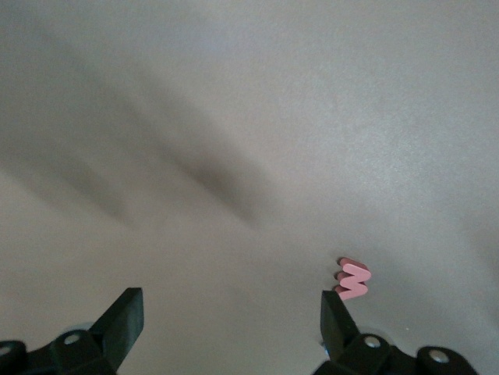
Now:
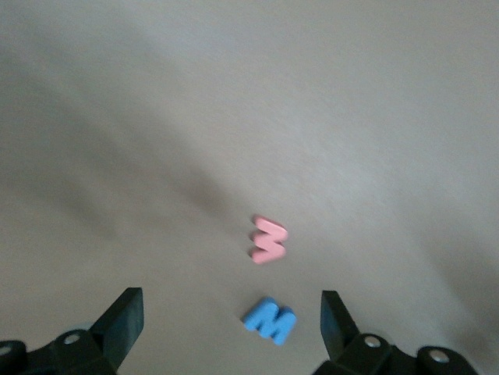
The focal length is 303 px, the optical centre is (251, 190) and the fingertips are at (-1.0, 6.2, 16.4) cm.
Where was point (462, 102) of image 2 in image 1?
out of view
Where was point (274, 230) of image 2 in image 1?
[360, 273]
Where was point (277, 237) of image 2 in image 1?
[362, 278]
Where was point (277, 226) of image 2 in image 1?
[363, 269]
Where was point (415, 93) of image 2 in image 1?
out of view
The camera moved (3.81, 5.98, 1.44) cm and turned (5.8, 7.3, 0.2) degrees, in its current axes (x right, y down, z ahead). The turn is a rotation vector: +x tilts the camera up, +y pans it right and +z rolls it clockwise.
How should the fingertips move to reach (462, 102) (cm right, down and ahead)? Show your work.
Match in image 1: out of view, so can't triangulate
Depth by eye ≈ 23.0 cm
Right of the camera ≈ 16.2 cm
Down from the camera ≈ -6.8 cm
Offset = (right, down, depth) - fingertips = (16.2, -6.8, 23.0) - (-1.0, 6.2, 16.4) = (17.2, -13.0, 6.6) cm
Between the fingers? no
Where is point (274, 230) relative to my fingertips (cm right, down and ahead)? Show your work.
Match in image 1: (360, 273)
Lens distortion: small
Without the rotation = (360, 273) rotated by (-5.8, -7.3, -0.2) degrees = (321, 303)
Shift in y = 303 - 230 = 73 px
Pixels from centre = 303 - 190 = 113 px
Depth = (focal length × move down - pixels from centre × move ahead) / shift = (303 × 5.98 - 113 × 1.44) / 73 = (1811.94 - 162.72) / 73 = 1649.22 / 73 = 22.6 cm
Right of the camera = (x - centre x) × depth / focal length = (274 - 251) × 22.6 / 303 = 1.7 cm
Down from the camera = (y - centre y) × depth / focal length = (230 - 190) × 22.6 / 303 = 3.0 cm
Offset = (right, down, depth) - fingertips = (1.7, 3.0, 22.6) - (-1.0, 6.2, 16.4) = (2.7, -3.2, 6.2) cm
Between the fingers? no
